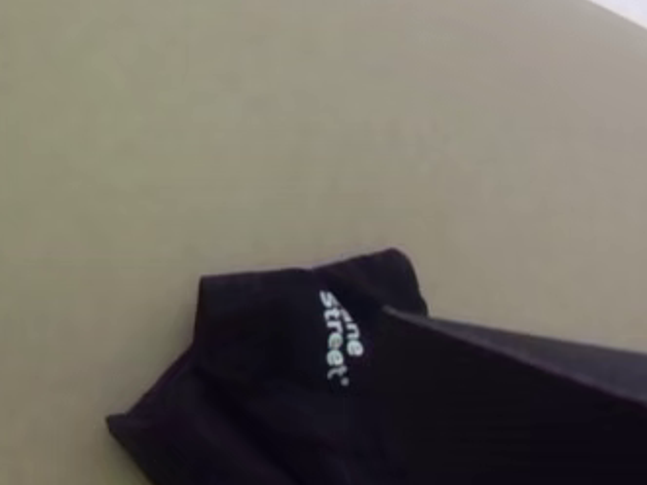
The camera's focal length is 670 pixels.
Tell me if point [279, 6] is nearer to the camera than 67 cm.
Yep
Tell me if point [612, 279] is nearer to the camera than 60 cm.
Yep
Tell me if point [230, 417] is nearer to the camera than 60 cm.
Yep
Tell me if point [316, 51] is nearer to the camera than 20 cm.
Nope
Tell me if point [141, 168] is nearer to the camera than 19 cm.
Nope
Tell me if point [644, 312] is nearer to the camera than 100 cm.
Yep
